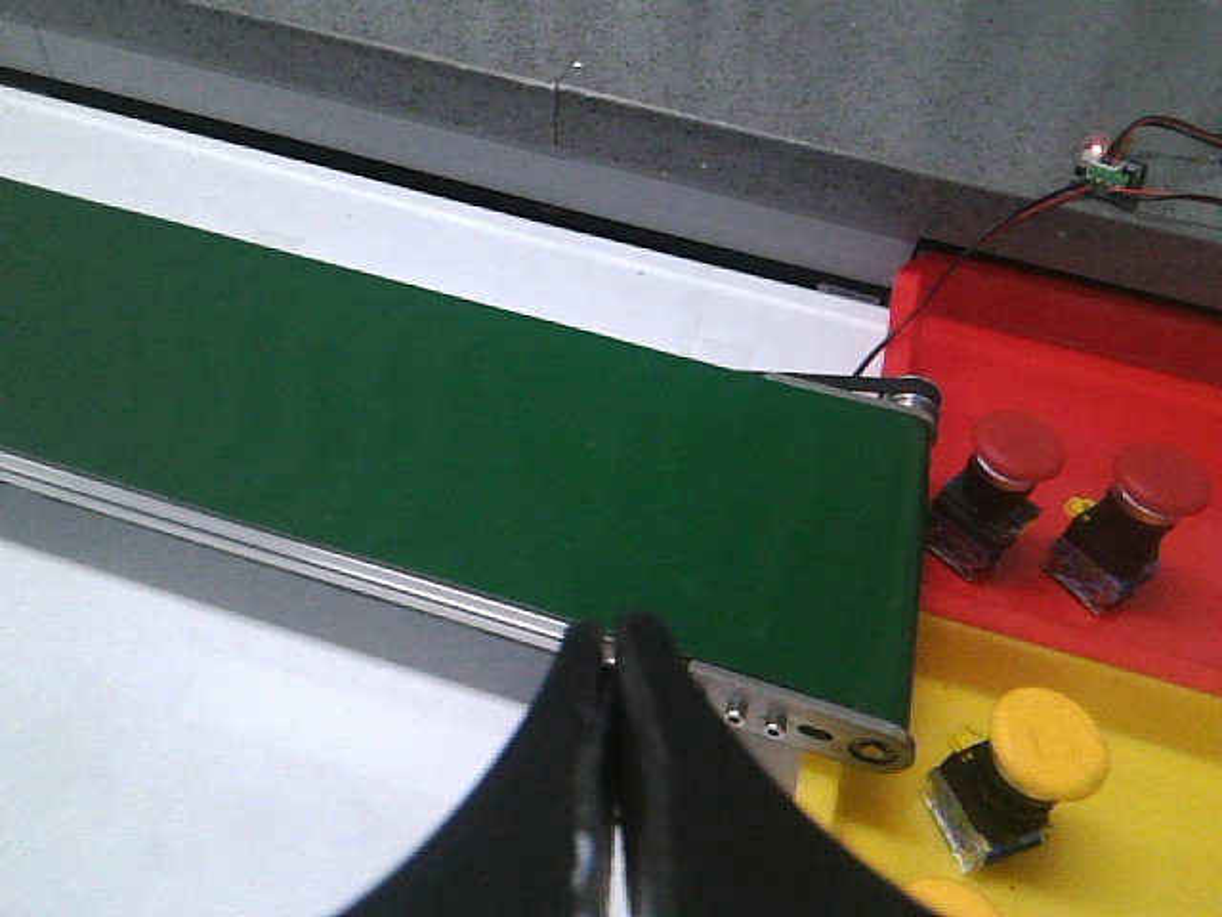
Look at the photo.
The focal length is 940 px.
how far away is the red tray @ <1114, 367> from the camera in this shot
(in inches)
around 21.4 inches
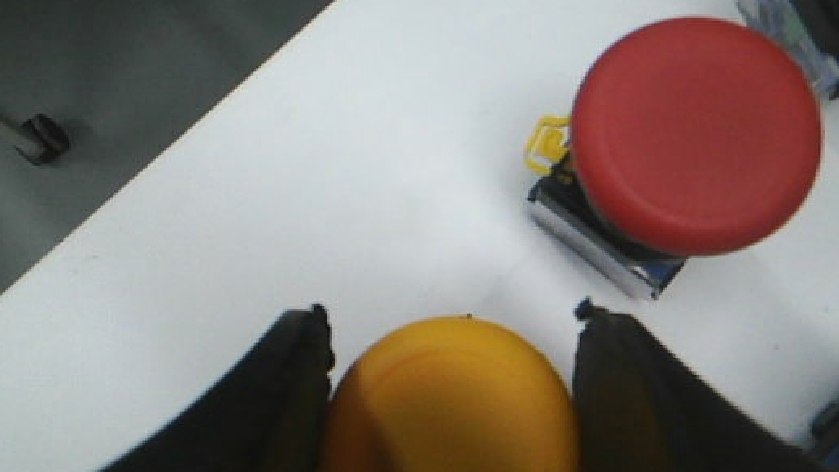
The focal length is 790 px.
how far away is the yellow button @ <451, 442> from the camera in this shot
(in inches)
around 4.4 inches
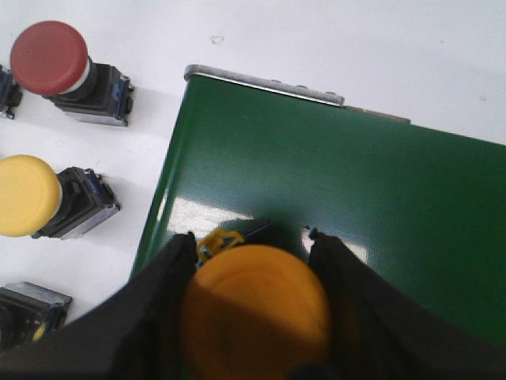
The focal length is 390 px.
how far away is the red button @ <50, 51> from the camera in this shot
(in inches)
around 7.5 inches
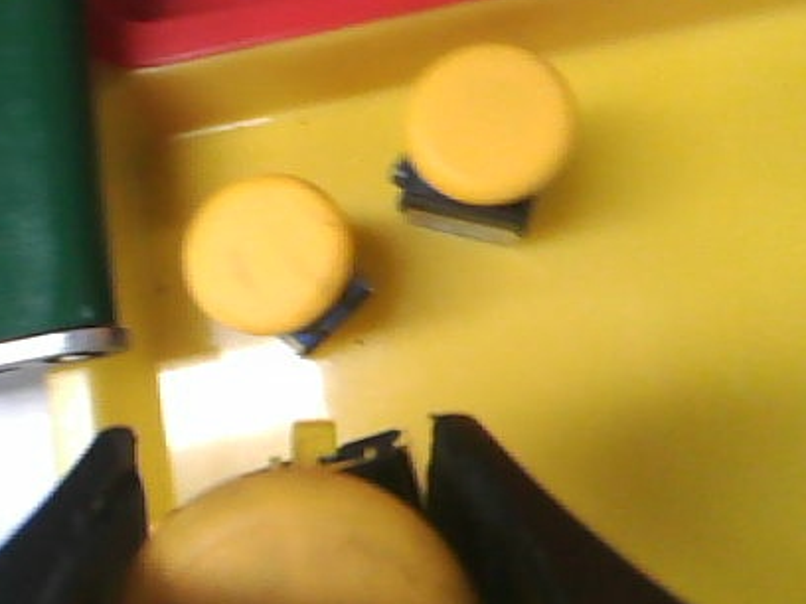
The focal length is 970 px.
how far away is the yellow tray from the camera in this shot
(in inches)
around 10.9 inches
